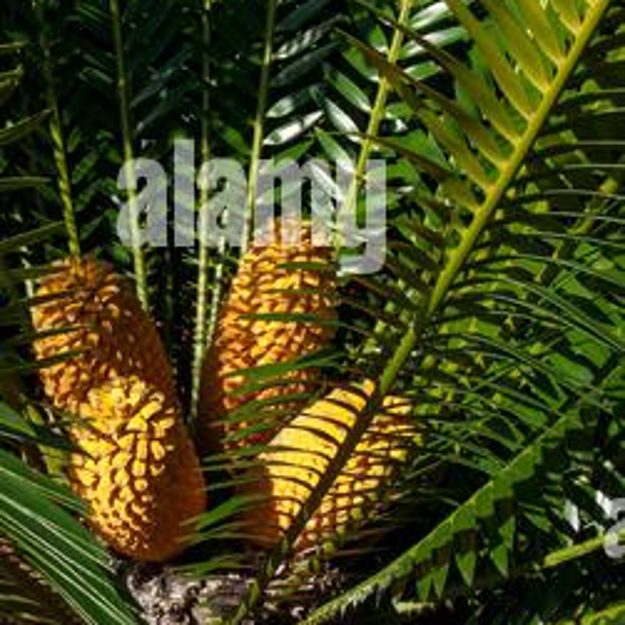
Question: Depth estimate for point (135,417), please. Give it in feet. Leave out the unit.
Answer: 10.9

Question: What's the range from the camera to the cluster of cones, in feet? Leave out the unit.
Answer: 11.7

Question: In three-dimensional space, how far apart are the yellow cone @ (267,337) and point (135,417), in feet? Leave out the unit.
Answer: 1.0

